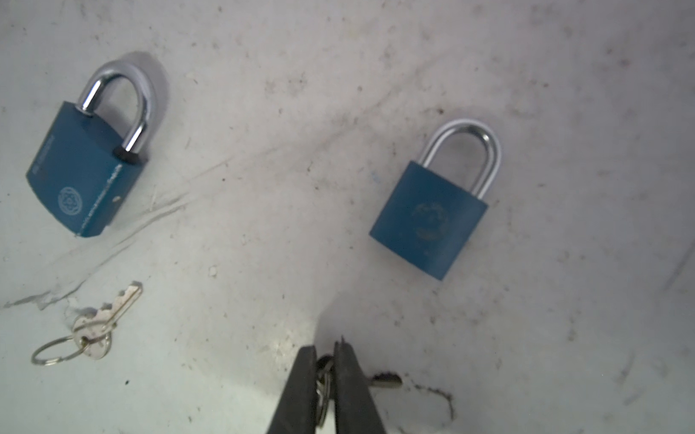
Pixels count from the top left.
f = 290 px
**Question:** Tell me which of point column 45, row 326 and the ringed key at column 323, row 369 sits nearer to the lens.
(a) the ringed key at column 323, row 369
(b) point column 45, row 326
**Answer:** a

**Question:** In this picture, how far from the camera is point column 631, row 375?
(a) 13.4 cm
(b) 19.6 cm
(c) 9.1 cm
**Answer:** c

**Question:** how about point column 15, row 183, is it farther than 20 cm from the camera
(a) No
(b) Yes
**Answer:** a

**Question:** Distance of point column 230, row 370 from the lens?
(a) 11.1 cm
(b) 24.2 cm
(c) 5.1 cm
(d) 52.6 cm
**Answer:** a

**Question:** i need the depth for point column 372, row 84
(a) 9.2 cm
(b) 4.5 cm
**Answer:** a

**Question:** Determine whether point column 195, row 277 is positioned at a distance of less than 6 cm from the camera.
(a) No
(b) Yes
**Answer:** a

